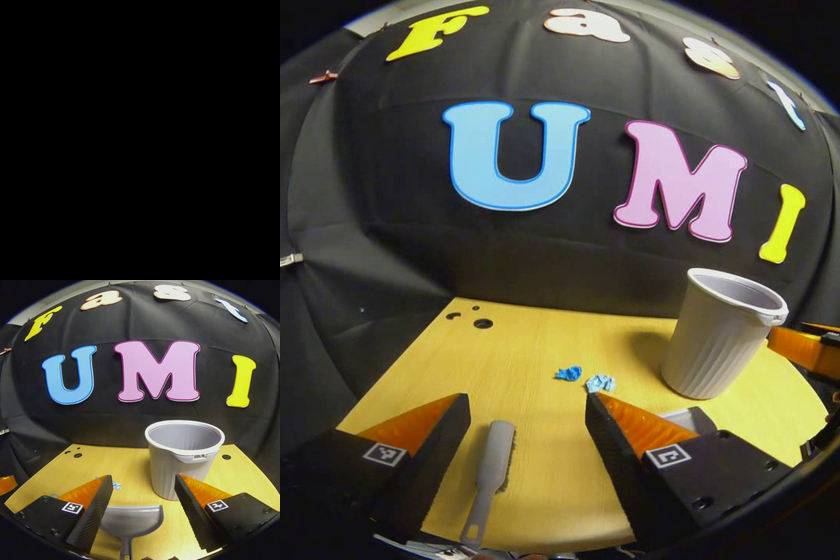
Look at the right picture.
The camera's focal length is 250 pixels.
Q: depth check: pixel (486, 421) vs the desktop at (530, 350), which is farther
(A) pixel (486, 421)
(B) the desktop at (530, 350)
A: B
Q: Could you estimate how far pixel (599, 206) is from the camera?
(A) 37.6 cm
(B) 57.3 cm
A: B
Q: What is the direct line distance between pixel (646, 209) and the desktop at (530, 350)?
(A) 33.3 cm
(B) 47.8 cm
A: B
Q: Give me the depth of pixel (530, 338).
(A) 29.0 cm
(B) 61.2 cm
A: B
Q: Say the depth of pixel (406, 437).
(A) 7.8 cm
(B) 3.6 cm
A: A
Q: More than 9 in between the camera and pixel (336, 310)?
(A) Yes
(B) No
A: A
